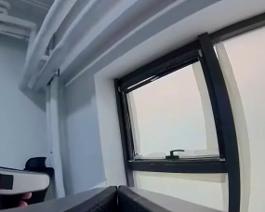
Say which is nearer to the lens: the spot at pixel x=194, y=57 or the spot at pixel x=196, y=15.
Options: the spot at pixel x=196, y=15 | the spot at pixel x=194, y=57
the spot at pixel x=196, y=15
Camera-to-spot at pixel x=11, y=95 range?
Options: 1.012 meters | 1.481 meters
1.481 meters
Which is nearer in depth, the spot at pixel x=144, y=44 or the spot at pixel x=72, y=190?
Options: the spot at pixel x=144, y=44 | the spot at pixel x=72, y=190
the spot at pixel x=144, y=44
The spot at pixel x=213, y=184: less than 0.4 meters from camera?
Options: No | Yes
No
